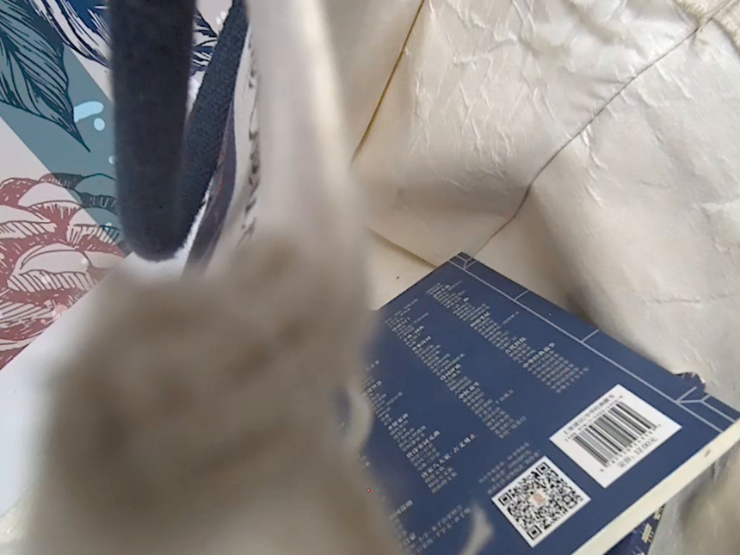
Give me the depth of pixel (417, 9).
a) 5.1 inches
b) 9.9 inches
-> b
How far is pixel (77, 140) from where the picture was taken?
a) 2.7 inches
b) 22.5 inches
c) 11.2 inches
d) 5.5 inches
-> b
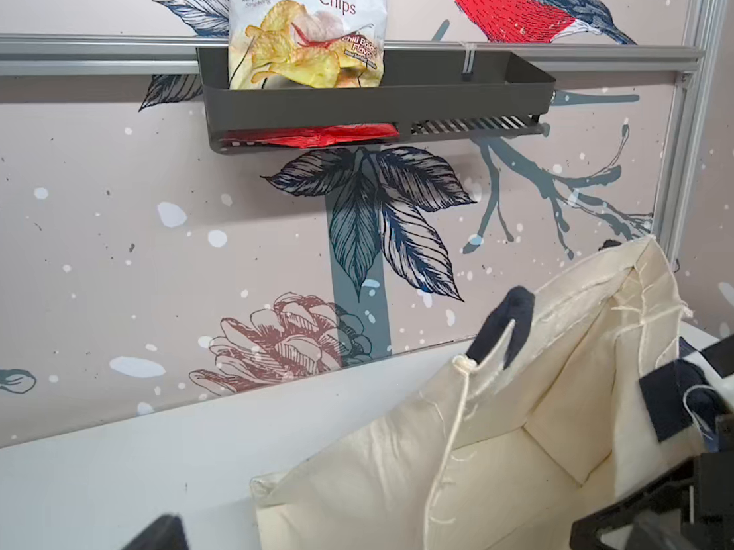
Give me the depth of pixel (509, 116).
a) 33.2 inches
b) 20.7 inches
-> b
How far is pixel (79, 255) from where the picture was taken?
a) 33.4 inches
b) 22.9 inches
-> b
